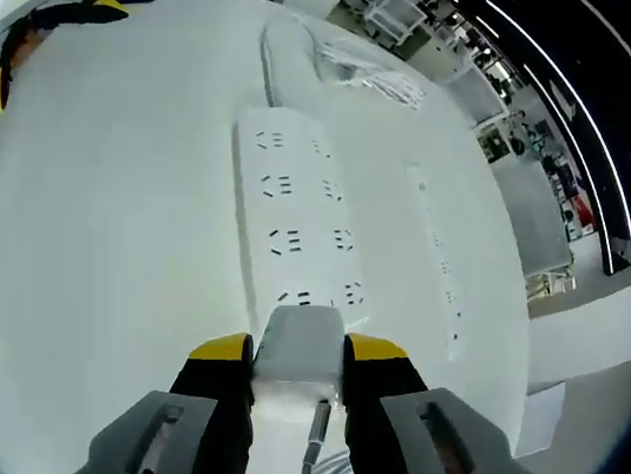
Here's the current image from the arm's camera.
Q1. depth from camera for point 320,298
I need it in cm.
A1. 17.4 centimeters

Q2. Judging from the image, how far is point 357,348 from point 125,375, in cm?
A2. 15.4 centimeters

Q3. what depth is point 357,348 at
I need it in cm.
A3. 9.5 centimeters

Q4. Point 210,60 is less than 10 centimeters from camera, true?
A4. no

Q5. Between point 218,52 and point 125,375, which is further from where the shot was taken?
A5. point 218,52

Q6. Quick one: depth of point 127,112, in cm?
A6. 16.1 centimeters

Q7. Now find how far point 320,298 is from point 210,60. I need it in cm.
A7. 29.3 centimeters

